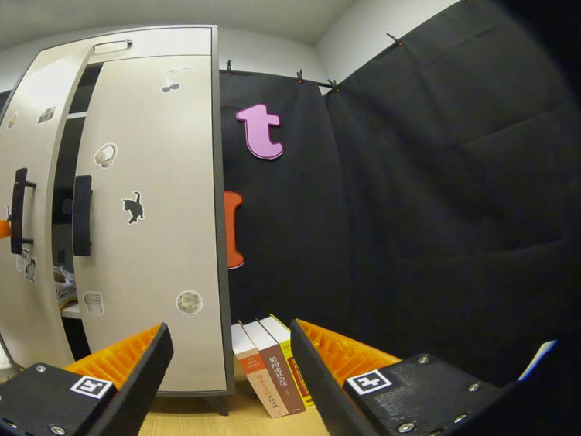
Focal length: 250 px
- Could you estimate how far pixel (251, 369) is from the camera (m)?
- 0.380 meters
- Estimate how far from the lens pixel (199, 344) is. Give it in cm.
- 36.7 centimeters
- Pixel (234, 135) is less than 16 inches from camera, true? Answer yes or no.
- no
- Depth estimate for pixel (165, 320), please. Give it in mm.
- 349 millimeters
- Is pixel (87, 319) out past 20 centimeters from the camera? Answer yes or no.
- yes
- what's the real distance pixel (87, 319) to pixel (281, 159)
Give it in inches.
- 36.2 inches
